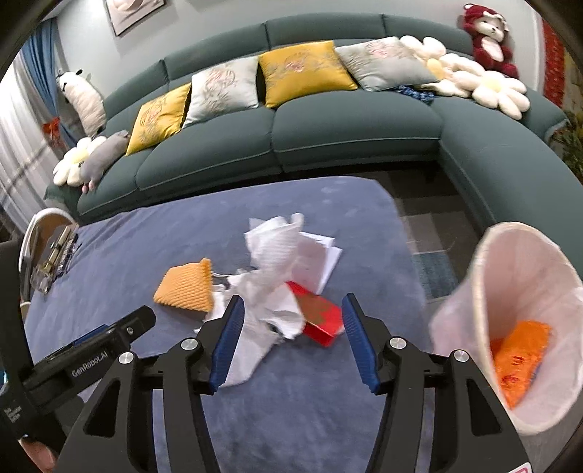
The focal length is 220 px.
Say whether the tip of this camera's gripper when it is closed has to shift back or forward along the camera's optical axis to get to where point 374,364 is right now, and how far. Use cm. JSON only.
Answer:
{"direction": "back", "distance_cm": 5.8}

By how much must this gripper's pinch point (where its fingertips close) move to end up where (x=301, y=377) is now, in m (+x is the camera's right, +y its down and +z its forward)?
(0.008, 0.109, 0.089)

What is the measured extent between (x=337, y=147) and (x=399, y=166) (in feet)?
1.54

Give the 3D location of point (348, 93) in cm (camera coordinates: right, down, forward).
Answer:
(24.1, -66.4, 81.0)

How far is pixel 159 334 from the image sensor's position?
0.911 ft

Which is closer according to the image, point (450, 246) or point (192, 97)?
point (450, 246)

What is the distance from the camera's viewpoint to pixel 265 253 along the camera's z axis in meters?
0.20

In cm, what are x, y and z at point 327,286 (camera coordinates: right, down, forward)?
(4.3, 5.4, 28.2)

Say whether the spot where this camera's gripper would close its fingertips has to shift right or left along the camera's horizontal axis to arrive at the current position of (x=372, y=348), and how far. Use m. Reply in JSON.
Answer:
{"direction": "right", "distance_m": 0.030}

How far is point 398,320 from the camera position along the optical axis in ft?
0.77

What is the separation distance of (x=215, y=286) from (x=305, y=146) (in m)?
0.67

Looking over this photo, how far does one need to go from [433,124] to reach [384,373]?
0.94m

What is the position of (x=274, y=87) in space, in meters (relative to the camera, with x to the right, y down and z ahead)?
(-0.087, -0.750, 0.888)

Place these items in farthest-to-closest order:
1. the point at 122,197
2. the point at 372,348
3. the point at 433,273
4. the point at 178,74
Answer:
1. the point at 178,74
2. the point at 122,197
3. the point at 433,273
4. the point at 372,348

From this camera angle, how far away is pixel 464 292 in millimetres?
174

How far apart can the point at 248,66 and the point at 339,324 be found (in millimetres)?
1274

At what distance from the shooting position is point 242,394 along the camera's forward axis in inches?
8.41

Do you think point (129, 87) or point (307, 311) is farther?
point (129, 87)

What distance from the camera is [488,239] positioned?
0.17 meters

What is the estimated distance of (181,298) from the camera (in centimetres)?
27.0

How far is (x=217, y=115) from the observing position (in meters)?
0.95

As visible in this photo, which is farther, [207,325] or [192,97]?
[192,97]

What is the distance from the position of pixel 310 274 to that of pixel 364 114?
72.8 centimetres

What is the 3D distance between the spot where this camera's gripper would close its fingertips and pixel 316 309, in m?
0.12

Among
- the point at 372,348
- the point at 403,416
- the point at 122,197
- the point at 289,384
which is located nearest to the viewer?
the point at 403,416

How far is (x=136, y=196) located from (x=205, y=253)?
90.6cm

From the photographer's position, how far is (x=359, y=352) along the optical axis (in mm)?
85
